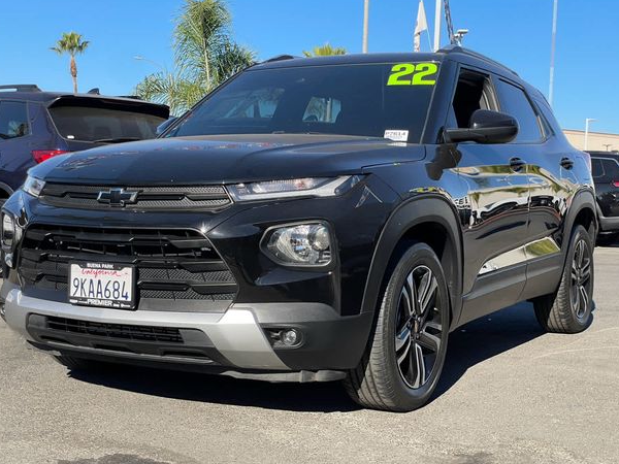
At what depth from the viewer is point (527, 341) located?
6095mm

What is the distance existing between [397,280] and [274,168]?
0.78 metres

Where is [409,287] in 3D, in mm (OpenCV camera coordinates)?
(475, 263, 4000)

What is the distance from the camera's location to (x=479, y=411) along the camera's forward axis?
4151 millimetres

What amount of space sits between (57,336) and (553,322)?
3890mm

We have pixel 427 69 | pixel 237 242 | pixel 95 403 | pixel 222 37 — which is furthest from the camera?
pixel 222 37

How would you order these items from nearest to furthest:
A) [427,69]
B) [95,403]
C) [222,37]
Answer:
[95,403], [427,69], [222,37]

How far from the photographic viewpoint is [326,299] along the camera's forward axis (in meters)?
3.46

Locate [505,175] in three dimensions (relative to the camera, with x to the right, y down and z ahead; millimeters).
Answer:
(1166, -335, 5007)

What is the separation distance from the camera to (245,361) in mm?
3501

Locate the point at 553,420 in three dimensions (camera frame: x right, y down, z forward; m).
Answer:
(1.18, 0.91, 4.06)

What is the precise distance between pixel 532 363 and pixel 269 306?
8.24 feet

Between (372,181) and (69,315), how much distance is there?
1460mm

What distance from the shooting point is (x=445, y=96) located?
471 centimetres

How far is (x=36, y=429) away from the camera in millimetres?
3674

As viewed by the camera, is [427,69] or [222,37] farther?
[222,37]

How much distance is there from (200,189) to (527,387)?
2.28 metres

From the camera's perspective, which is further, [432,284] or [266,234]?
[432,284]

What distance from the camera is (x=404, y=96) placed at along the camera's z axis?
15.5ft

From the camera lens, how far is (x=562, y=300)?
243 inches

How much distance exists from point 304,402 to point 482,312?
130 cm

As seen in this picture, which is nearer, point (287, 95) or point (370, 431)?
point (370, 431)

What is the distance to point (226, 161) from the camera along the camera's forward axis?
12.1ft
